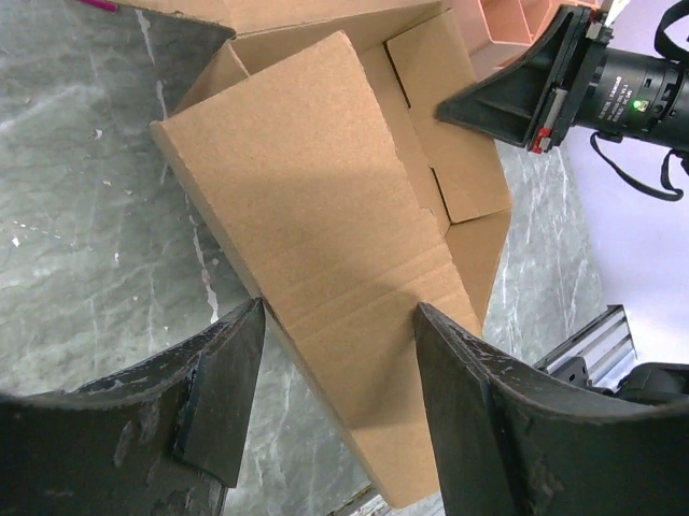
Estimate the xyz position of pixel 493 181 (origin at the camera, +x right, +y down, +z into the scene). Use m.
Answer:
(0.137, -0.073, 0.382)

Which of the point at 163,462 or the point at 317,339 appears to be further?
the point at 317,339

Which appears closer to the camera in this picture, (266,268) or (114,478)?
(114,478)

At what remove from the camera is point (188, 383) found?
0.279 ft

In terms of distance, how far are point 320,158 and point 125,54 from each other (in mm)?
213

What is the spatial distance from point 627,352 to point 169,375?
0.765 m

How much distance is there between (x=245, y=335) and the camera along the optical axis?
0.126 metres

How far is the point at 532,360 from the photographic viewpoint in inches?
19.37

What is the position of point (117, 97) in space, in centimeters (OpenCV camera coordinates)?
(-13.8, -10.0, 25.5)

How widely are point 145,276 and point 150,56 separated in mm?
144

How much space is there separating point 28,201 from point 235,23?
6.00 inches

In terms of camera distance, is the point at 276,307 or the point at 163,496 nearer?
the point at 163,496

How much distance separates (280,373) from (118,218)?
0.144 meters

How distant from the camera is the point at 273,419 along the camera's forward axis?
28.5 centimetres

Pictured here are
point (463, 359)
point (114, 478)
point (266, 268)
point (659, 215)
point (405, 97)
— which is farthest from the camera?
point (659, 215)

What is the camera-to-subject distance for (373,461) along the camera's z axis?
0.533ft

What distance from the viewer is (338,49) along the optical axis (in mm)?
119

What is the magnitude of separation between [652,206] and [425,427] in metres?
0.628

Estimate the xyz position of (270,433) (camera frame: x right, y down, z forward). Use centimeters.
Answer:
(-4.9, 11.6, 28.2)

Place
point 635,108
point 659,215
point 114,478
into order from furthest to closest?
point 659,215
point 635,108
point 114,478

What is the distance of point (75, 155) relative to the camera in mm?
237

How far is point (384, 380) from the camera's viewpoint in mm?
153

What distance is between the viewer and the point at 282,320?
13.9 cm
